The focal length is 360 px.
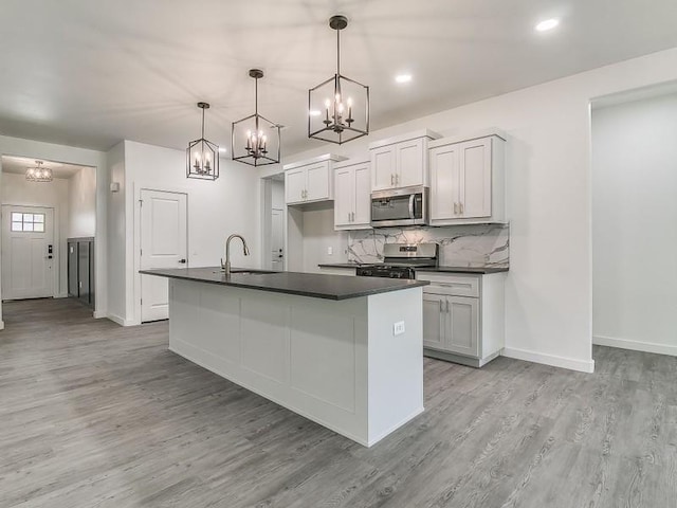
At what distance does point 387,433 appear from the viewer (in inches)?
89.4

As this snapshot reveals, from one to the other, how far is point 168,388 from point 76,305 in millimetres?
5925

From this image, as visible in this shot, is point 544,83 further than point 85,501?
Yes

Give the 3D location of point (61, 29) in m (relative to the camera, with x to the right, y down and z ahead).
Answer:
(-2.06, -1.68, 2.70)

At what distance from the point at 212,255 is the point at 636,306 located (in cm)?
622

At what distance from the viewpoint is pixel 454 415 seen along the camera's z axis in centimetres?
255

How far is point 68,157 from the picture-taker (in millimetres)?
5828

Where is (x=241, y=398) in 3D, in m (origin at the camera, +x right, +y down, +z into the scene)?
(-0.76, 1.14, 2.85)

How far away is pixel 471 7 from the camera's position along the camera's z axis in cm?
247

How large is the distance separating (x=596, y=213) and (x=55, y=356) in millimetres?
6460

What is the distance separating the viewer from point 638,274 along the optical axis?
4125 millimetres

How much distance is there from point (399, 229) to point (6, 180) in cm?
854

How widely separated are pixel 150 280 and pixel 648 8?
6.43 m

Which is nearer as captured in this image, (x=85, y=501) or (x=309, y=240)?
(x=85, y=501)

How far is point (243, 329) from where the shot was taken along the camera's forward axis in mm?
3051

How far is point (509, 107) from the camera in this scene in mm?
3883

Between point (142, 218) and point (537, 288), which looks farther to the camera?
point (142, 218)

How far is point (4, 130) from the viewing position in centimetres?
502

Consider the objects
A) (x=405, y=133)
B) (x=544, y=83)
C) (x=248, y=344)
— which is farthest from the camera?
(x=405, y=133)

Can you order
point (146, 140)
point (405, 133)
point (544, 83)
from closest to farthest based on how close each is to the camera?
1. point (544, 83)
2. point (405, 133)
3. point (146, 140)

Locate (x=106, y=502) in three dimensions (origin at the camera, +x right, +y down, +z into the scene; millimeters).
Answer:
(-1088, 1163, 1695)

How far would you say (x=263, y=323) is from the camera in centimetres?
284

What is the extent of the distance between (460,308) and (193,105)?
374cm
